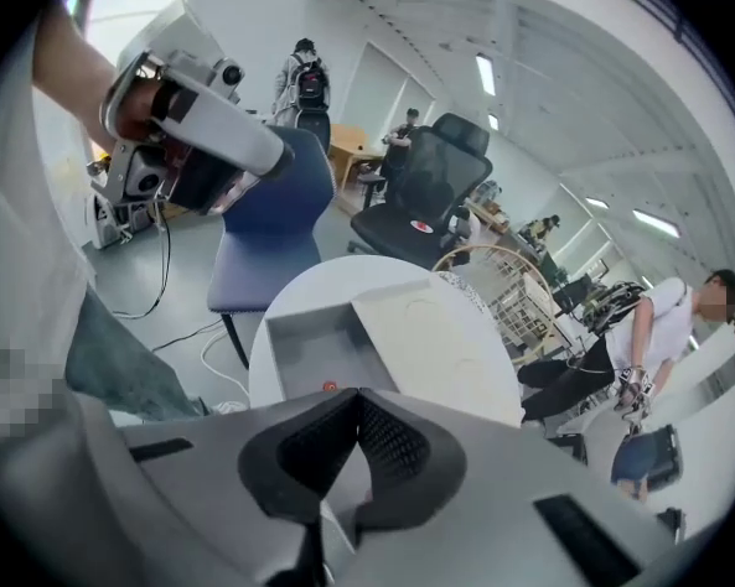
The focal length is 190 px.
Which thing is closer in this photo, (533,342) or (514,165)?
(533,342)

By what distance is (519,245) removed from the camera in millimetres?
2733

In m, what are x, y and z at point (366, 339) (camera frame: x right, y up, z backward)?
(-0.002, -0.068, -0.267)

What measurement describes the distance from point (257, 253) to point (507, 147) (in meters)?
5.882

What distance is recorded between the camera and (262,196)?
572 millimetres

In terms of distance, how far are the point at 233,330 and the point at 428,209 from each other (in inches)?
49.42

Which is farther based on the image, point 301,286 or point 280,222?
point 280,222

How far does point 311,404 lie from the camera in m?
0.083

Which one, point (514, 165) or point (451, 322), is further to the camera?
point (514, 165)

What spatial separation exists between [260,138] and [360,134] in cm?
404.2

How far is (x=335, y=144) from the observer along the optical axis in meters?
2.454

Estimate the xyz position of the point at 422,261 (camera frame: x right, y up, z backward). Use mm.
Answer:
(280, 163, -933)

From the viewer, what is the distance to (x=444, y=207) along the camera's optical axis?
1094 millimetres

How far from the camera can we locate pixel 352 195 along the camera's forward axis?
8.499 ft

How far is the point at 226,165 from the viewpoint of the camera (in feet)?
0.299

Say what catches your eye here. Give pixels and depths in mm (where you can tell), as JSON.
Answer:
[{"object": "knife", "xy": [330, 388]}, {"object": "tray", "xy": [305, 346], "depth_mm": 234}]

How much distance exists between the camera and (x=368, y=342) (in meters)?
0.266

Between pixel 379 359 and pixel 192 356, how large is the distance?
97.6 cm
